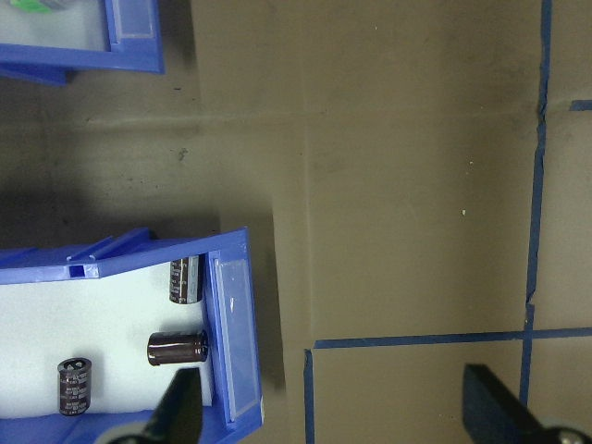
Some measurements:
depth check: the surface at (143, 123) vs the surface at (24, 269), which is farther surface at (143, 123)
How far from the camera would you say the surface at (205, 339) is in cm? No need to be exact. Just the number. 41
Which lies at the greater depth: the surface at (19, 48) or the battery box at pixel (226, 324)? battery box at pixel (226, 324)
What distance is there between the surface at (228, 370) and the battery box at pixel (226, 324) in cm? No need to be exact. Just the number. 4
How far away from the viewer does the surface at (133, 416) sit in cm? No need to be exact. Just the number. 43
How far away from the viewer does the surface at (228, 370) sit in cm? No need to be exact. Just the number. 38
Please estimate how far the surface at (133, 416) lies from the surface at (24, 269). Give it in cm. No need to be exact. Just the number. 21
